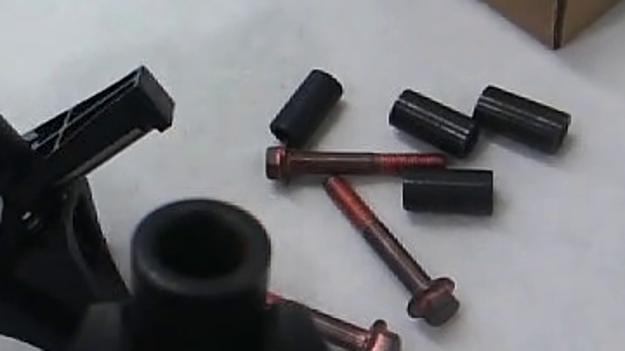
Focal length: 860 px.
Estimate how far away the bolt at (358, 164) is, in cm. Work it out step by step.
Physical size: about 7.5 cm
Edges: (266, 164), (447, 164)
Size in pixels = 447 - 266 = 181 px
Depth = focal length * physical size / size in pixels = 860 * 7.5 / 181 = 35.6 cm
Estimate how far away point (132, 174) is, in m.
0.405
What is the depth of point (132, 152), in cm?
41.2
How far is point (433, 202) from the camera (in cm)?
34.4
